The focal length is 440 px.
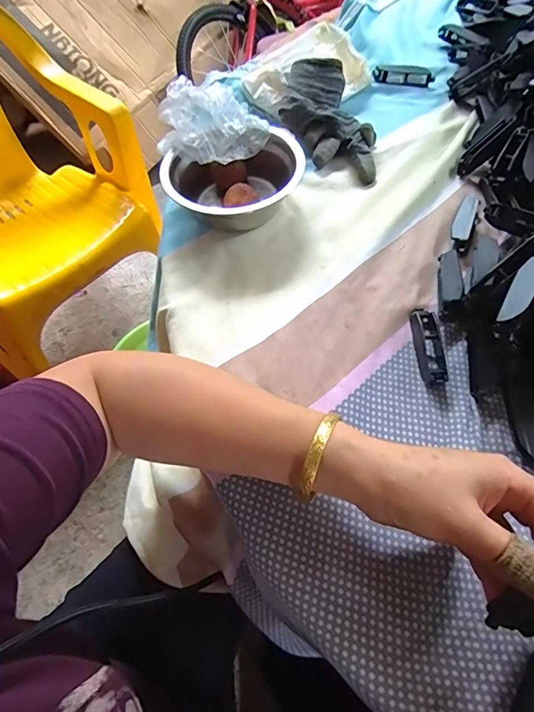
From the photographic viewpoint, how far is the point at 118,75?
6.006 feet

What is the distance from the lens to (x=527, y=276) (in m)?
0.316

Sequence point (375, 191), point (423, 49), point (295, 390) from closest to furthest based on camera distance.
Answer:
point (295, 390), point (375, 191), point (423, 49)

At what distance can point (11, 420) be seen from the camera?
0.848 ft

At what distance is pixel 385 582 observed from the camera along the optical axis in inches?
10.89

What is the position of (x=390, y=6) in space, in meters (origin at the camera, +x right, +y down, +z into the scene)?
(0.193, -0.543, 0.681)

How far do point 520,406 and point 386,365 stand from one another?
99 millimetres

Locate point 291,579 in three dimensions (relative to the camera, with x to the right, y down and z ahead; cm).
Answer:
(1.6, 14.2, 27.9)

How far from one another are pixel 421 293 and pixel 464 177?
176mm

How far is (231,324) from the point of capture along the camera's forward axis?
38.3 centimetres

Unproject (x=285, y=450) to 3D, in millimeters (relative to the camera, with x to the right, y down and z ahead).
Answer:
(11, 57, 264)

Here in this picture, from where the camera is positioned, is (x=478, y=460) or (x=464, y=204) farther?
(x=464, y=204)

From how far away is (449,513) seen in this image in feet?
0.713

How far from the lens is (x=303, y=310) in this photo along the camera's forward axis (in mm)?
384

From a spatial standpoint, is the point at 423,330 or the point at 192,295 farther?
the point at 192,295

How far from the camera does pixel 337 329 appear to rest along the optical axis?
370 mm

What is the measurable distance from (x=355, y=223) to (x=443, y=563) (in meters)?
0.311

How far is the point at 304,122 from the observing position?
49.4 cm

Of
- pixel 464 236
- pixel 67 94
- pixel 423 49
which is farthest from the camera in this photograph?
pixel 67 94

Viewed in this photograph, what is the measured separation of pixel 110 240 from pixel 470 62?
0.817 meters

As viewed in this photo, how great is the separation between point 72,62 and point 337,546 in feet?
6.946

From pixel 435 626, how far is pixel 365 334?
209 millimetres

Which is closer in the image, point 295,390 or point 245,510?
point 245,510
